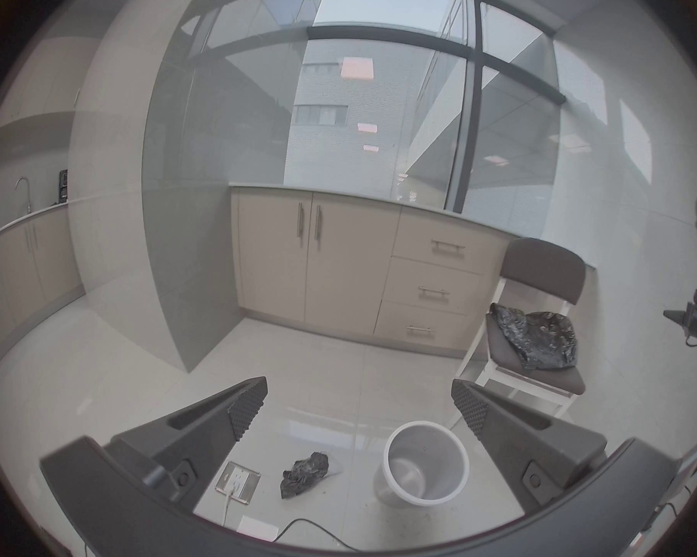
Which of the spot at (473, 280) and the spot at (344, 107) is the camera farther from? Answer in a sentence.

The more distant is the spot at (344, 107).

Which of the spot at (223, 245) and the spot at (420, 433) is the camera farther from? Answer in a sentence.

The more distant is the spot at (223, 245).

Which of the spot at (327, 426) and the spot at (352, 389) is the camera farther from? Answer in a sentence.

The more distant is the spot at (352, 389).

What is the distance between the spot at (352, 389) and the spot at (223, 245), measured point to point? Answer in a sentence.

I'd say 90.9 centimeters.

